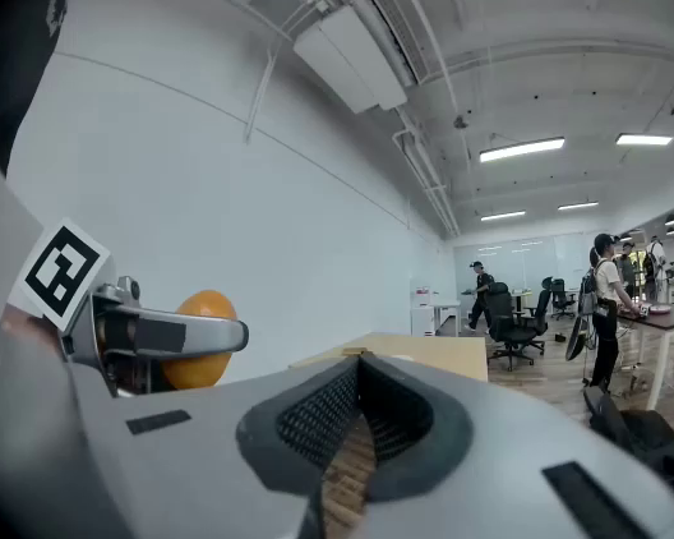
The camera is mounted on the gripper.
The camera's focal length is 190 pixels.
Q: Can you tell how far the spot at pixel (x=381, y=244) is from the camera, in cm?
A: 202.6 cm
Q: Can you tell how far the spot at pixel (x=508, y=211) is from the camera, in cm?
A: 394.3 cm
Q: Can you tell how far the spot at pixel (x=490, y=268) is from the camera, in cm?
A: 439.1 cm
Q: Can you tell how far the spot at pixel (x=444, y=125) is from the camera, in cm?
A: 214.6 cm
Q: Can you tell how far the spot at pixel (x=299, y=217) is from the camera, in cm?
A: 117.9 cm
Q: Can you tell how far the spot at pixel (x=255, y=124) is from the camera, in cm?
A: 92.0 cm
